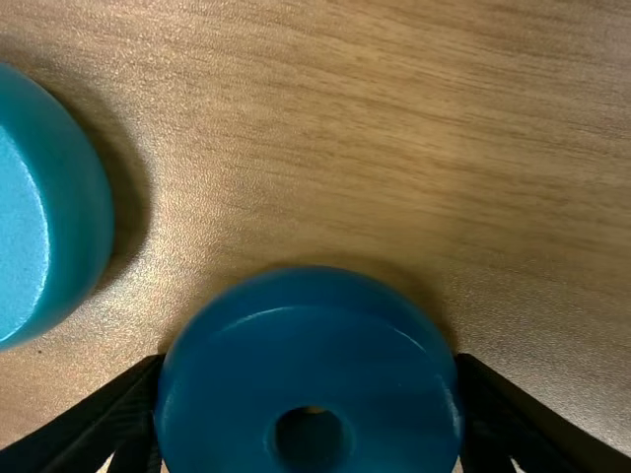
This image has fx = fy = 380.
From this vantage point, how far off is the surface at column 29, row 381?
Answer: Relative to the camera, the surface at column 29, row 381 sits at a depth of 9.6 cm.
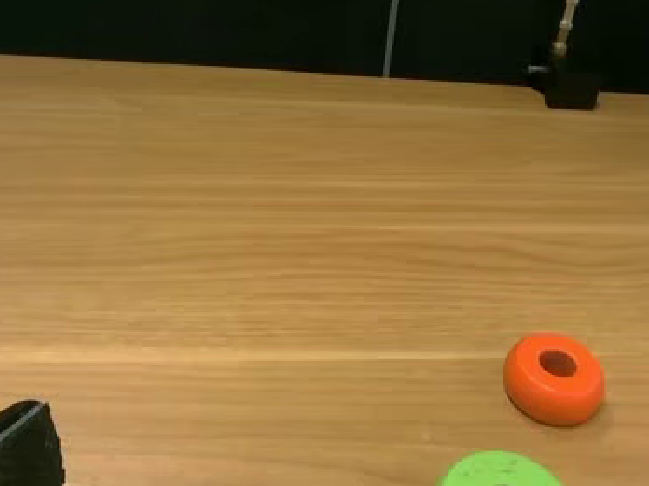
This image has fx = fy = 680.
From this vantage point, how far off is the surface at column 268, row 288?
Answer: Relative to the camera, the surface at column 268, row 288 sits at a depth of 35.2 cm.
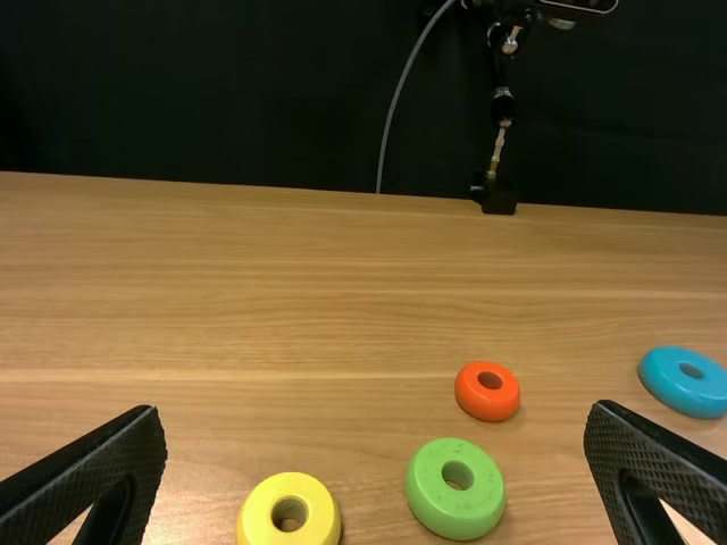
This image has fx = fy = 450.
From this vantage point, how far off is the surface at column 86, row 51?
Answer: Relative to the camera, the surface at column 86, row 51 sits at a depth of 54.6 cm.
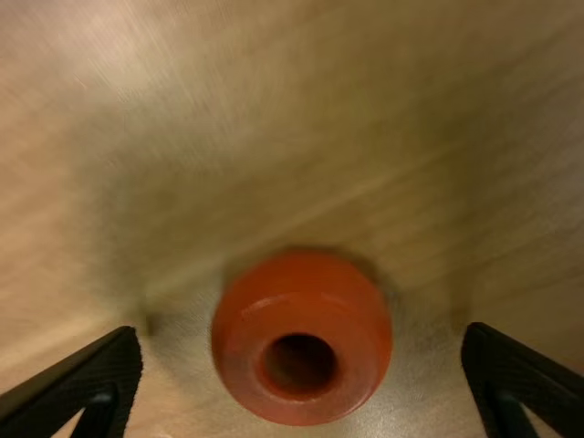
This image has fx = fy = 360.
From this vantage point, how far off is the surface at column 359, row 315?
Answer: Relative to the camera, the surface at column 359, row 315 sits at a depth of 7.3 cm.
